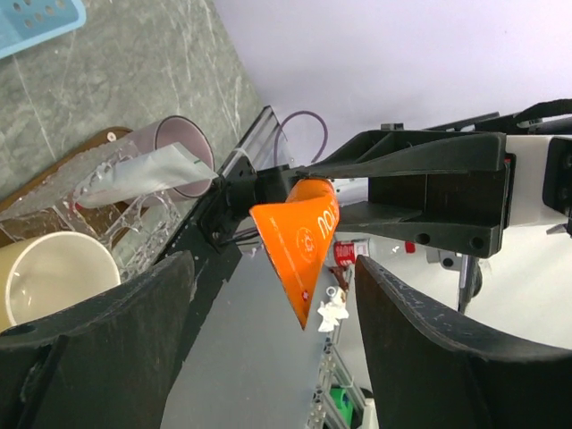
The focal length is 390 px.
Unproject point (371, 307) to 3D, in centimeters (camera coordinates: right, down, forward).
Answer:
(2.6, 2.8, 11.8)

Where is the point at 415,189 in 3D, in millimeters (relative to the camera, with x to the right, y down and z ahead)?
(92, -17, 274)

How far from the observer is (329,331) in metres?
0.941

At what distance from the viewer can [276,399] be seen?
698 millimetres

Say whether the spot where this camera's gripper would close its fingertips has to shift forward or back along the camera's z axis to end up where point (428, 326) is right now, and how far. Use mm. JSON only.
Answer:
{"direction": "back", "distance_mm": 70}

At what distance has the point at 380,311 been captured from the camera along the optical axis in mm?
108

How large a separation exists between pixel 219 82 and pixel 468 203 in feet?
1.826

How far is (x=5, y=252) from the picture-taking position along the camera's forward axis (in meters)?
0.248

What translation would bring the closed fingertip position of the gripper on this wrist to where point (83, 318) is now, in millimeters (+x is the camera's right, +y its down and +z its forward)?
(-39, 4, -66)

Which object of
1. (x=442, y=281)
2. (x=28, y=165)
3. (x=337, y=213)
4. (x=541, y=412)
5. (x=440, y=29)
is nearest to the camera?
(x=541, y=412)

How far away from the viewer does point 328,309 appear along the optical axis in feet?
3.090

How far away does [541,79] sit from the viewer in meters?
0.675

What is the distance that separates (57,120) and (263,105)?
49.9 centimetres

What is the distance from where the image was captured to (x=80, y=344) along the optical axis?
71 mm

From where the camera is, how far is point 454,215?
25.4cm

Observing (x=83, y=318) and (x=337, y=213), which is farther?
(x=337, y=213)

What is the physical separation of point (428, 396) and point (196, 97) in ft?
2.049

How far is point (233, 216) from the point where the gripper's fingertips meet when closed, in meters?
0.502

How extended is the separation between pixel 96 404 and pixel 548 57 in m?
0.813

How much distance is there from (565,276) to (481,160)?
0.878 meters

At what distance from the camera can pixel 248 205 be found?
0.624 m

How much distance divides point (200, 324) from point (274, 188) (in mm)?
225

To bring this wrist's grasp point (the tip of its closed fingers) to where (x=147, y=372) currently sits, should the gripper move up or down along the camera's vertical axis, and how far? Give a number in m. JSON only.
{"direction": "down", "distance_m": 0.024}

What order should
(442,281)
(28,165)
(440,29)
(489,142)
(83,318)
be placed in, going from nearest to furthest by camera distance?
(83,318) → (489,142) → (28,165) → (440,29) → (442,281)

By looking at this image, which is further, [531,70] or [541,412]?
[531,70]

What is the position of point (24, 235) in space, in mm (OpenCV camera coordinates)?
(-211, 17, 310)

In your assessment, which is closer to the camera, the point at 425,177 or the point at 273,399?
the point at 425,177
